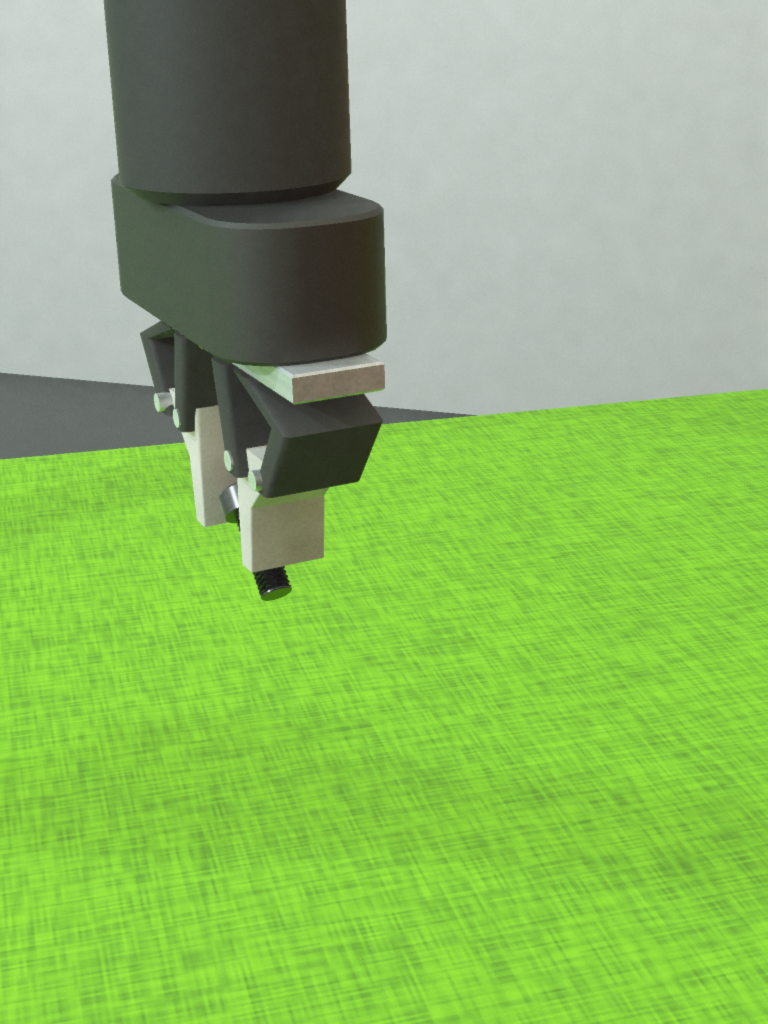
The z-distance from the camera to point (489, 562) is 742 mm.
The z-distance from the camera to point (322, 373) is 289 mm.
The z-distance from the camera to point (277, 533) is 333 mm.
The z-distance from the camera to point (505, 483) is 844 mm.
